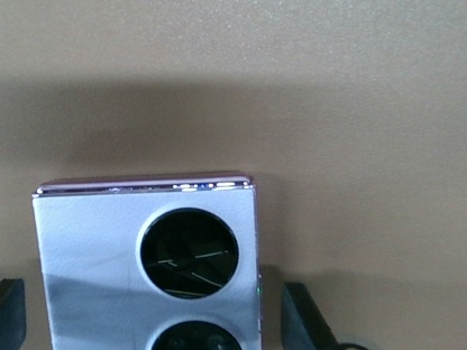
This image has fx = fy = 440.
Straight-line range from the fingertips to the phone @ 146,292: 2.1 centimetres.
